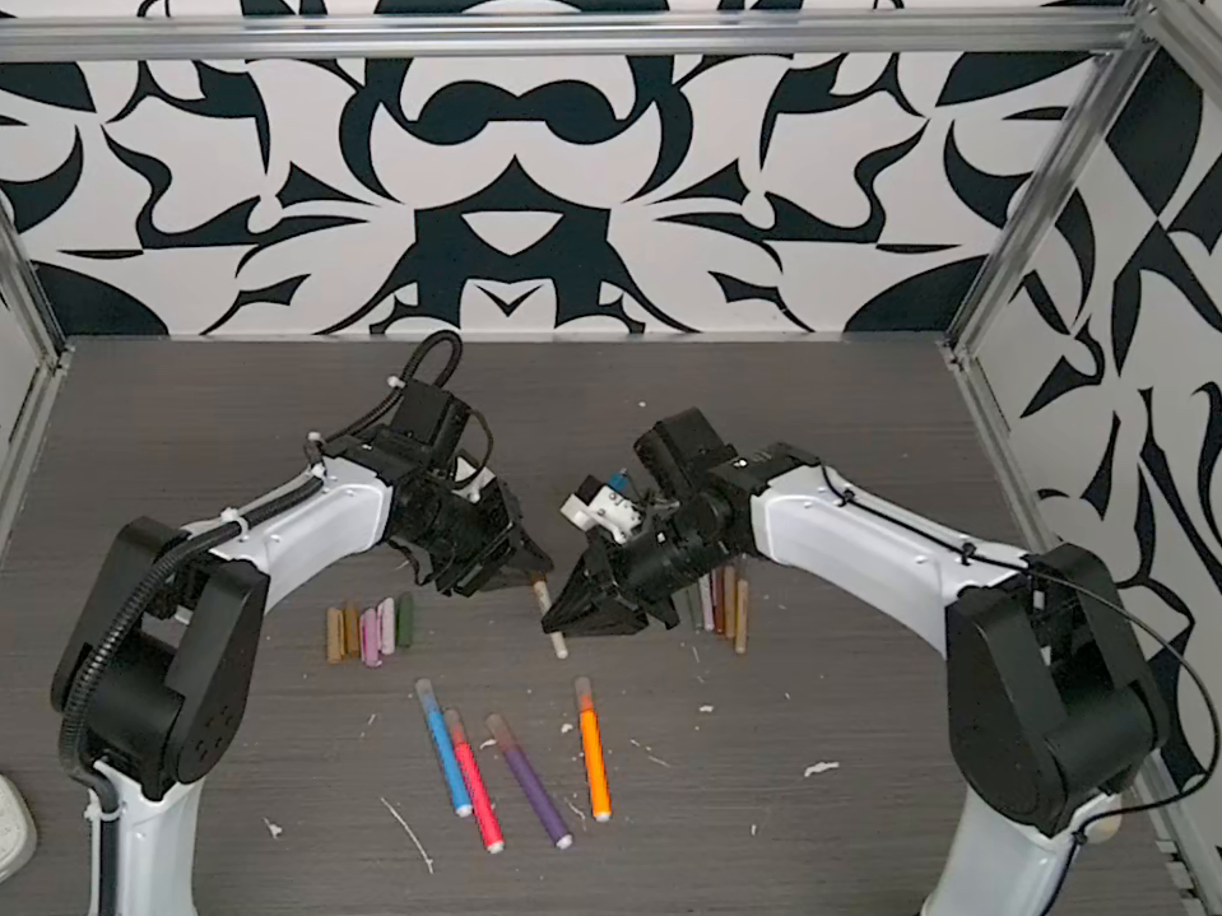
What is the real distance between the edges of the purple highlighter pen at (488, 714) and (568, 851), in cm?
13.6
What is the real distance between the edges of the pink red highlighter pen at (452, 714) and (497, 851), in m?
0.124
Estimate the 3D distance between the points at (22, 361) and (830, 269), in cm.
103.7
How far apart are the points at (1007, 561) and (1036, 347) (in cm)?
72.9
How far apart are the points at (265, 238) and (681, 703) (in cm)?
70.6
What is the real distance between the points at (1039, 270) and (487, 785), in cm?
87.5
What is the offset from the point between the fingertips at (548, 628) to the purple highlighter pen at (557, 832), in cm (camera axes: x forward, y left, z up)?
-1.4, -0.7, -17.6
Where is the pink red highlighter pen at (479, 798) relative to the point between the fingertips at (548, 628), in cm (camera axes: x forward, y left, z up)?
0.1, 6.1, -15.1
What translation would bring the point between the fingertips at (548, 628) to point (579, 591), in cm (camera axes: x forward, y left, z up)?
-1.1, -2.6, 3.5
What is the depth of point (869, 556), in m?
0.588
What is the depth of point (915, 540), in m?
0.574
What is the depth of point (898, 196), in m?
1.117
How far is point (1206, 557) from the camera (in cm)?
87.3
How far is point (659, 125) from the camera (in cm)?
105.7
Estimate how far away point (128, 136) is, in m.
1.052
